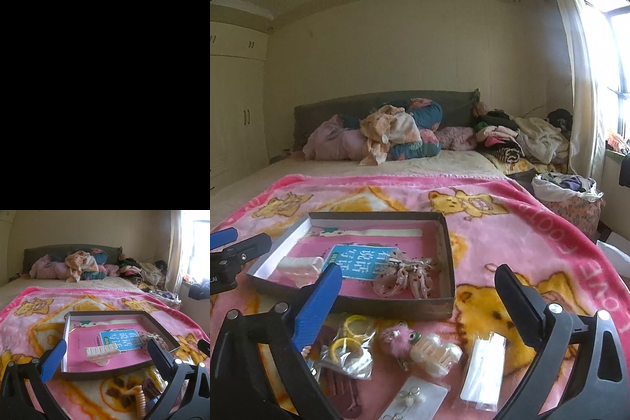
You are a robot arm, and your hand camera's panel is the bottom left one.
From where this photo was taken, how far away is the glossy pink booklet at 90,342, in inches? 10.3 inches.
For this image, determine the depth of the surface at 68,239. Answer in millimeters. 1580 millimeters.
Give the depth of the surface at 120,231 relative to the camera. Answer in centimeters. 166.5 centimeters.
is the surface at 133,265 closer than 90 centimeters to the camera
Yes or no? No.
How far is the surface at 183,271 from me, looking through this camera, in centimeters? 129.4 centimeters.
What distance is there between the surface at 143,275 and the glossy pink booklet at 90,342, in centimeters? 166.1 centimeters.
